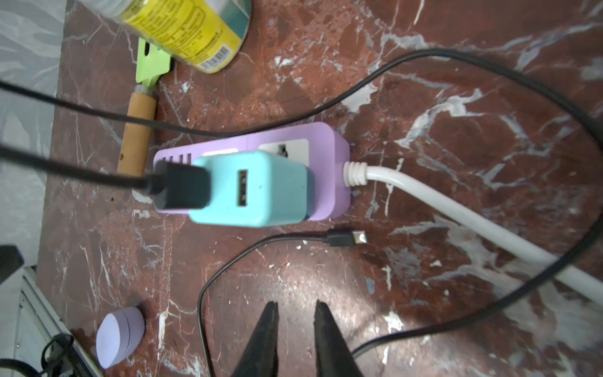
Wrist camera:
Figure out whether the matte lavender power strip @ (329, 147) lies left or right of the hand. right
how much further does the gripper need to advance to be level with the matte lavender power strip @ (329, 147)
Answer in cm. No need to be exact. 4
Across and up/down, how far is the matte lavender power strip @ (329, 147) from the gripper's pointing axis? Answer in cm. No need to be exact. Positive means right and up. 2, 6
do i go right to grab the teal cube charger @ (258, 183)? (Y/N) N
